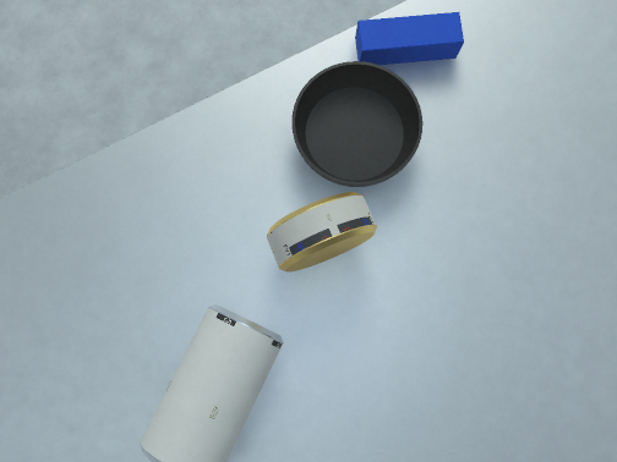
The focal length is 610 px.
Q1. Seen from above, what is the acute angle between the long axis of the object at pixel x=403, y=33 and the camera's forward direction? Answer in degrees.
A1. 81°

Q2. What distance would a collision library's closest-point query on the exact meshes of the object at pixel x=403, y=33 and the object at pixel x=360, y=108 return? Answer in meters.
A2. 0.012 m

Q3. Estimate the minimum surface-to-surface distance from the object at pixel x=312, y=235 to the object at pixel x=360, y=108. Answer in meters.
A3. 0.011 m

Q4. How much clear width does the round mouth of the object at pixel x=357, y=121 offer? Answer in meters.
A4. 0.105 m

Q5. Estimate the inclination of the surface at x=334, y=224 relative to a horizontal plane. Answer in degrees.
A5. 10°

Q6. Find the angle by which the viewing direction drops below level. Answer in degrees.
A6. 79°

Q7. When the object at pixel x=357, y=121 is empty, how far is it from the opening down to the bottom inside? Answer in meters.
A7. 0.027 m

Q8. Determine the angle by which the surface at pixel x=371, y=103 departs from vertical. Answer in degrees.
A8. 90°

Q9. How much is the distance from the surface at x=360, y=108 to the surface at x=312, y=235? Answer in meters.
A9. 0.157 m

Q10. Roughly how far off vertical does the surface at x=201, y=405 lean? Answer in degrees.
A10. 90°

